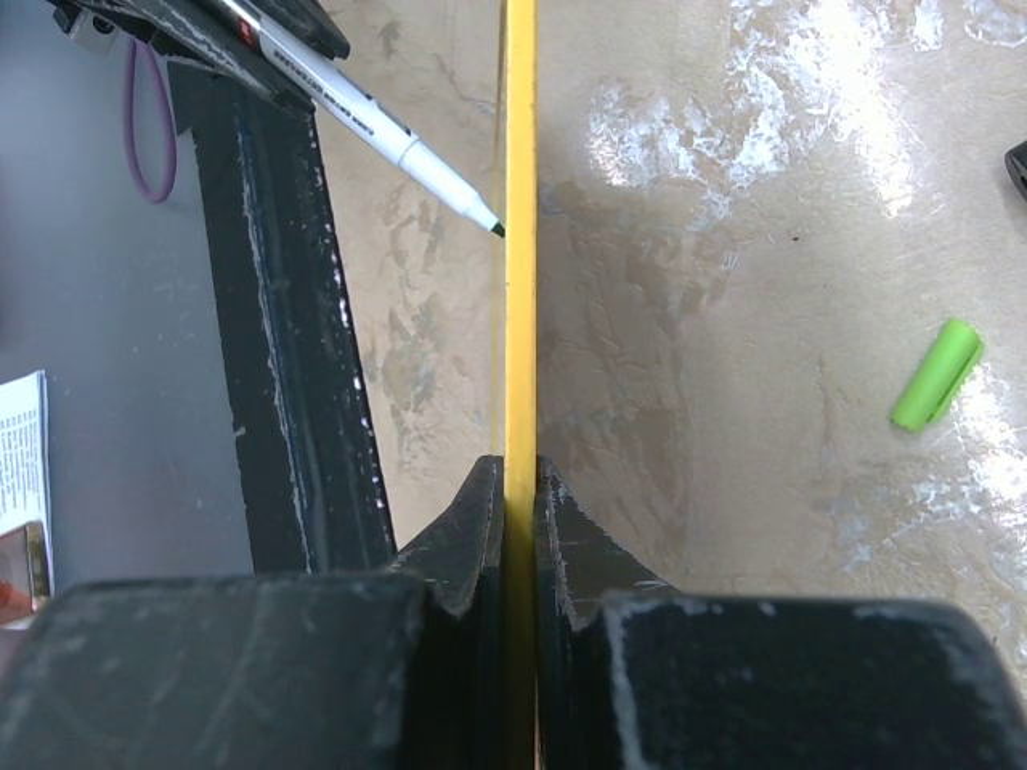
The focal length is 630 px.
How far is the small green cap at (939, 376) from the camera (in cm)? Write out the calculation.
Real size: about 4.1 cm
Endpoints: (908, 429), (970, 327)
Size in pixels = sqrt((970 - 908)^2 + (429 - 327)^2) = 119 px
Distance from the camera = focal length * real size / size in pixels = 630 * 4.1 / 119 = 21.7 cm
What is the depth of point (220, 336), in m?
0.43
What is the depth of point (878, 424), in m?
0.24
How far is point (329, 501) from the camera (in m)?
0.38
